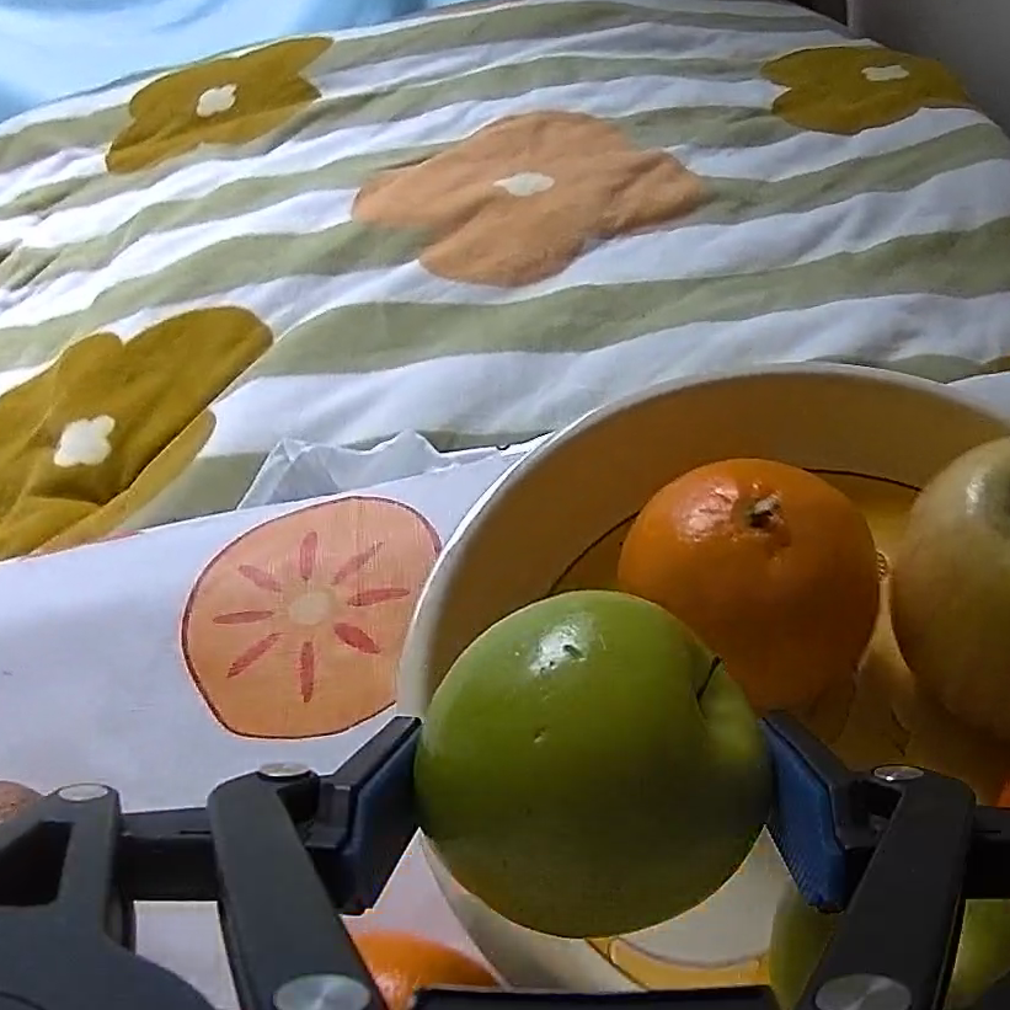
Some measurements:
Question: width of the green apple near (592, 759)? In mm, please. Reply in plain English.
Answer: Side to side, the width of the green apple near (592, 759) is about 49mm.

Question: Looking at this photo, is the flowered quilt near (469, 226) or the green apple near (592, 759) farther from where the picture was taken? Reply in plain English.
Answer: Of the flowered quilt near (469, 226) and the green apple near (592, 759), the camera is farther from the flowered quilt.

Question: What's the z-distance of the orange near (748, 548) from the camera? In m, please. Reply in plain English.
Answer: In camera coordinates, the orange near (748, 548) has a depth of 0.191m.

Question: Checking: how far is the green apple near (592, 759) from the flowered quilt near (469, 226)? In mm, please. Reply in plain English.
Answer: A string stretched from the green apple near (592, 759) to the flowered quilt near (469, 226) would measure 651mm.

